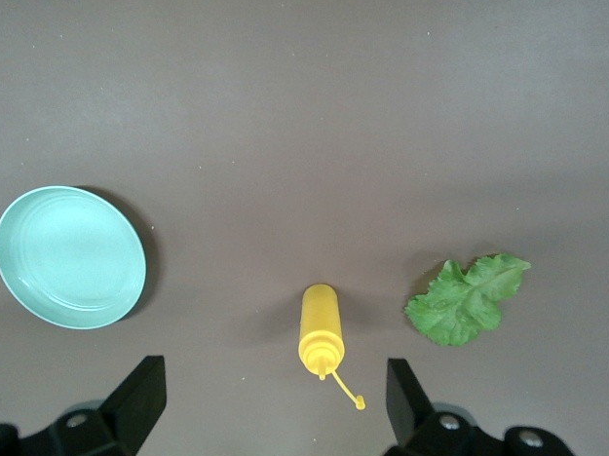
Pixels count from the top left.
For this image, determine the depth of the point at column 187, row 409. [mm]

approx. 572mm

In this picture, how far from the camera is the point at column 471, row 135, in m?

approx. 0.460m

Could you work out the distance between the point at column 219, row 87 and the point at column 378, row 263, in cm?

approx. 30.1cm

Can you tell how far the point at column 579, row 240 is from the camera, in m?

approx. 0.490m

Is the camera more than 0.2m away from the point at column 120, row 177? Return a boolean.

true

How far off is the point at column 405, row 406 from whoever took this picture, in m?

approx. 0.118m

